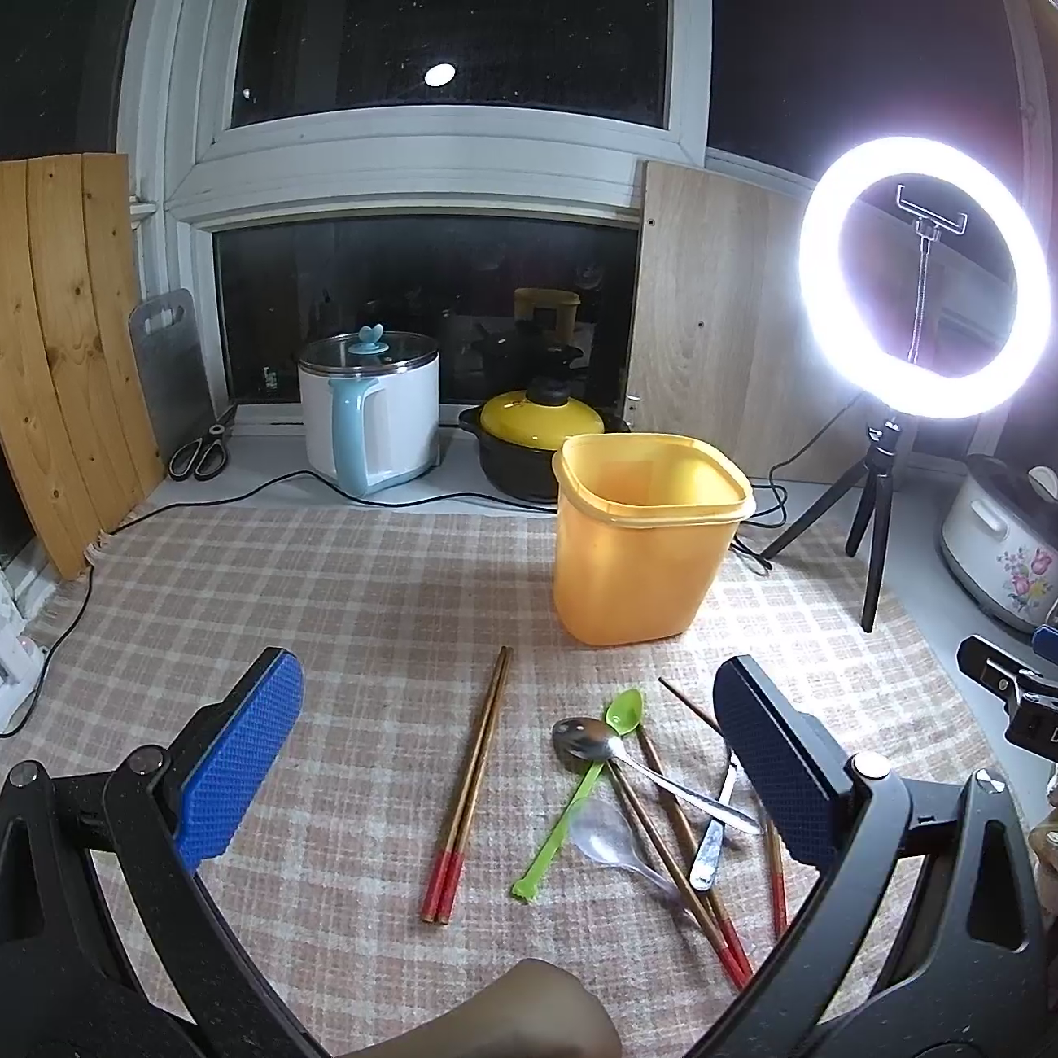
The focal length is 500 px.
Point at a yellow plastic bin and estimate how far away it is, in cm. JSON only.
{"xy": [621, 526], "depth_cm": 31.8}
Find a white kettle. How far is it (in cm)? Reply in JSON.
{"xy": [368, 387], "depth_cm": 49.2}
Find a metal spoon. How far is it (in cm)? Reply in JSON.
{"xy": [584, 736], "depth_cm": 32.0}
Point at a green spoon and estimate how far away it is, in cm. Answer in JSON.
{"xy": [625, 710], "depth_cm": 34.1}
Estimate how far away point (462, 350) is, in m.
0.704
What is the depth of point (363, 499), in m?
0.555
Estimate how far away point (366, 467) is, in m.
0.520
